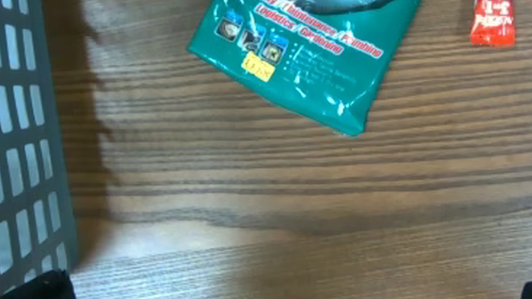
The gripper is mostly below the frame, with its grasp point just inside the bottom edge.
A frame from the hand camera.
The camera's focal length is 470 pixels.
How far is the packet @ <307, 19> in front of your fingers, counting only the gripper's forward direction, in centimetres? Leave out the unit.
26.4
